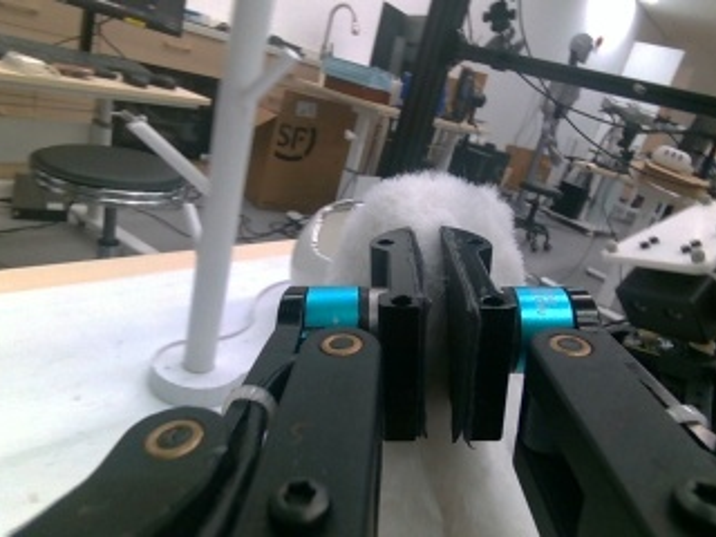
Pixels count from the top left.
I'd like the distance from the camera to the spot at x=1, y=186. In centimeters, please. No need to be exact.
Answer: It's 211 cm away.
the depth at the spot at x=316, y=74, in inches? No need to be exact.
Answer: I'd estimate 109 in.
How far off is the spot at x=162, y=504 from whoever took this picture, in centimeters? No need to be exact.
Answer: I'd say 5 cm.
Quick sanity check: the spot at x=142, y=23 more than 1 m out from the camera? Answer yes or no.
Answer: Yes.
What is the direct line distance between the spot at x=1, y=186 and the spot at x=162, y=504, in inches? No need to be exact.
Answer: Somewhere around 101 in.
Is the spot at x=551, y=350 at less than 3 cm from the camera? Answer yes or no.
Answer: No.
